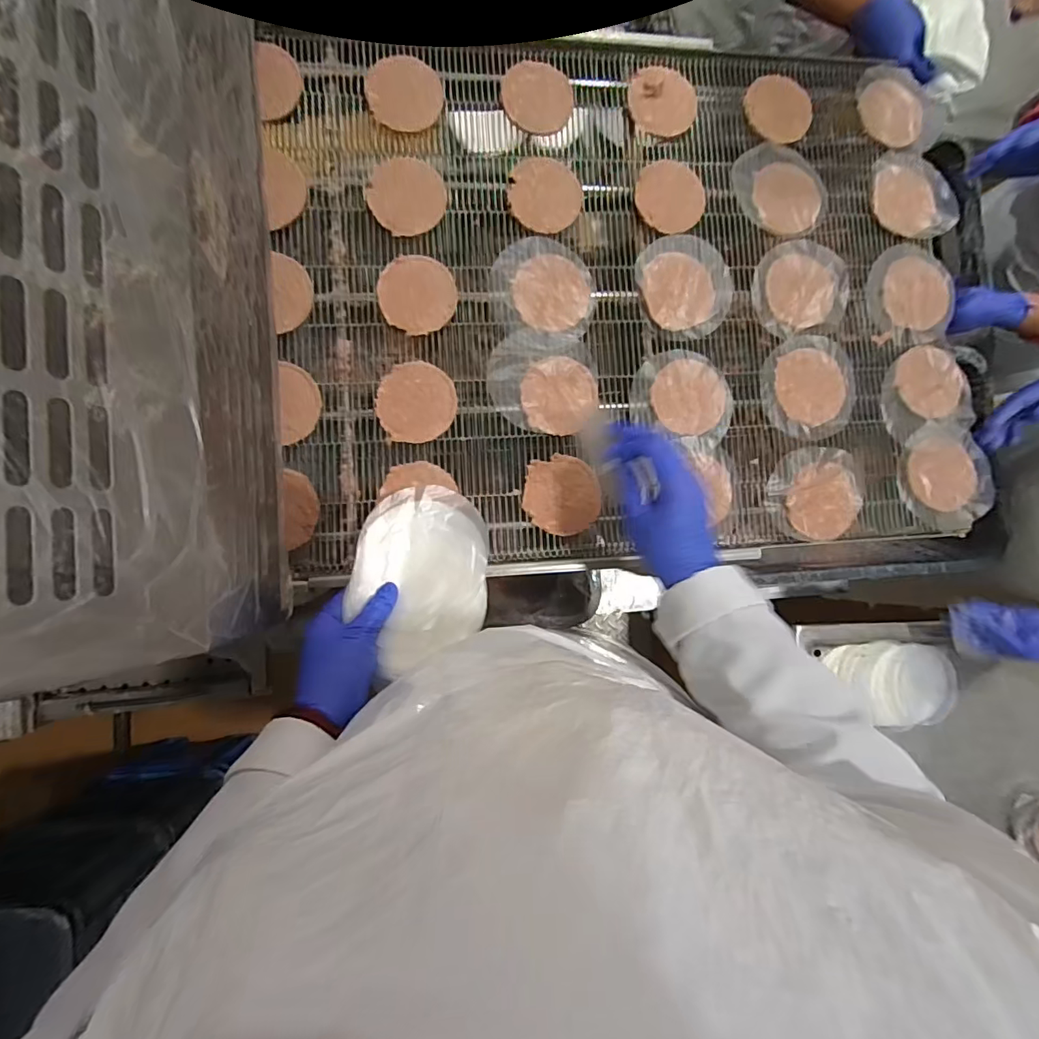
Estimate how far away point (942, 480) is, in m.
0.589
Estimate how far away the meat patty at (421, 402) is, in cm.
54.7
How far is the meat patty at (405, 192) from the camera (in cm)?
55.8
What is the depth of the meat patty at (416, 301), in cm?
55.4
